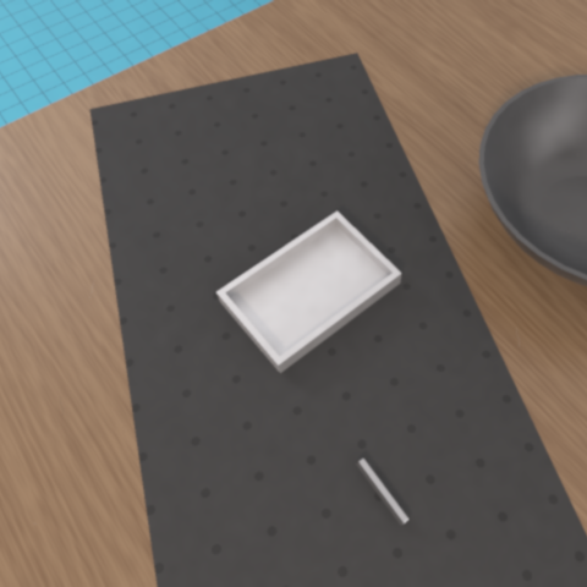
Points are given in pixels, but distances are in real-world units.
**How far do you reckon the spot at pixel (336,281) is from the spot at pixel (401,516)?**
14.2 centimeters

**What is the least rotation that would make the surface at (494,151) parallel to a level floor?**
62 degrees

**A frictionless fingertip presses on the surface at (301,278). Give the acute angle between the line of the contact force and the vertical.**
0 degrees

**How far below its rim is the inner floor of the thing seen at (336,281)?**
0.8 centimeters

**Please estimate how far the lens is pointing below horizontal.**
60 degrees

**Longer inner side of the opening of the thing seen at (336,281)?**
8.6 centimeters

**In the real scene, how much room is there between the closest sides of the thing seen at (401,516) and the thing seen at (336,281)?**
6.8 centimeters

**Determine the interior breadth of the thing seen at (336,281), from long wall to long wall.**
5.4 centimeters

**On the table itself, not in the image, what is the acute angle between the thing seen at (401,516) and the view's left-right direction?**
56 degrees

